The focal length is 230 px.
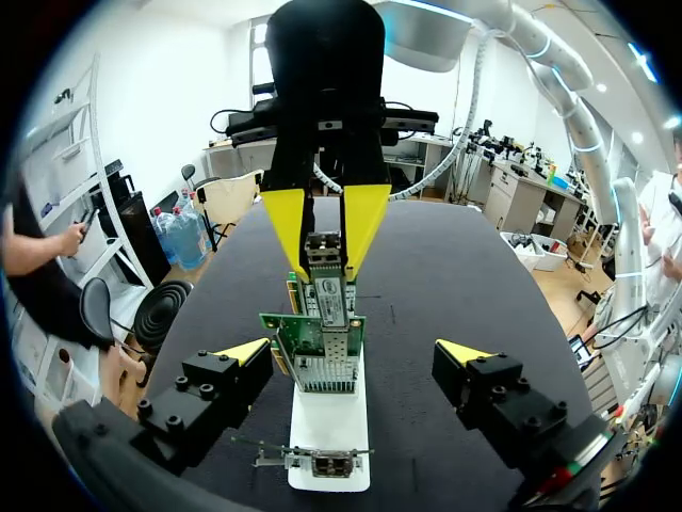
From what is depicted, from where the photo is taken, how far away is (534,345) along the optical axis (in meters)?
0.253

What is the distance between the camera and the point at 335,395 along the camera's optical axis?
211mm

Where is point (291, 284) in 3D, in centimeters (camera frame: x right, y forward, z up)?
(-5.8, 21.2, -2.3)

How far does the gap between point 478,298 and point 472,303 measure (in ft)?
0.071

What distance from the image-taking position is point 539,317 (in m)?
0.295

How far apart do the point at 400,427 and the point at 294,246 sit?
0.215 m

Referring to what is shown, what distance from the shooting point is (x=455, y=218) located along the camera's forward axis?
57.1cm

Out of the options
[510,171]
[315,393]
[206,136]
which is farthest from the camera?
[206,136]

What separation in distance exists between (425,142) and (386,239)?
218.0 cm

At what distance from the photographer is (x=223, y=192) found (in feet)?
3.715

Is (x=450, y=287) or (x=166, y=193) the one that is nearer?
(x=450, y=287)

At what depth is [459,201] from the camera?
7.939ft

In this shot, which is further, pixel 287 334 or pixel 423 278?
pixel 423 278

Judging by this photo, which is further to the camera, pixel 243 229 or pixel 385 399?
pixel 243 229

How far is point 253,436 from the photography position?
0.551 ft

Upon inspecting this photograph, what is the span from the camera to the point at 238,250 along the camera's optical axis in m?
0.422

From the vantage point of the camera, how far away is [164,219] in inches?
50.42

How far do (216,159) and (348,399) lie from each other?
301.5cm

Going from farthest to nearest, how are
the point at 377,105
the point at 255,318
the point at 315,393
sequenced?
the point at 255,318 > the point at 315,393 > the point at 377,105

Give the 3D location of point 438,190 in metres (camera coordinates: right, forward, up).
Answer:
(1.180, 2.779, 0.955)

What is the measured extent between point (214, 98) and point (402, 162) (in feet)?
8.433

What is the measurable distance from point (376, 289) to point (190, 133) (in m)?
2.747

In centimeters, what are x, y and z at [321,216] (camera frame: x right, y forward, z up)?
(-7.4, 53.7, 10.9)
